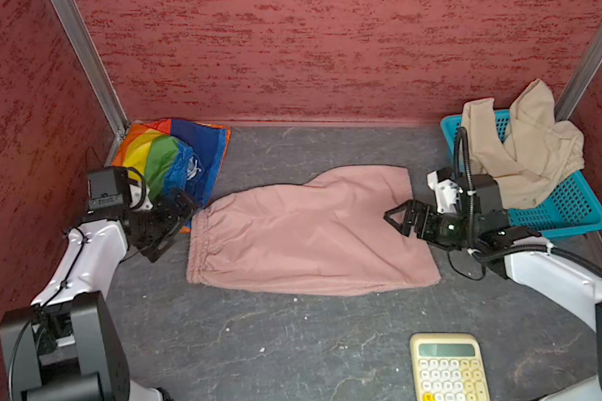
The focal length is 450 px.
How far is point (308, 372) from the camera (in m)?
0.835
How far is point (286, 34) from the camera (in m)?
1.065
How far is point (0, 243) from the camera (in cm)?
80.2
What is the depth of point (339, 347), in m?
0.862
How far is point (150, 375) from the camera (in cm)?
82.6
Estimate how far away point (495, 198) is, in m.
0.722
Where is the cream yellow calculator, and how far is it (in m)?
(448, 369), 0.821 m
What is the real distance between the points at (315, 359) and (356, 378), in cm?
8.2
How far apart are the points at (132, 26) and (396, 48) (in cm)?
62.1
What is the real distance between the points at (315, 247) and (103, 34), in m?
0.701
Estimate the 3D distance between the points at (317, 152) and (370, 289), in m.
0.408
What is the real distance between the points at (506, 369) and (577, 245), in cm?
35.4
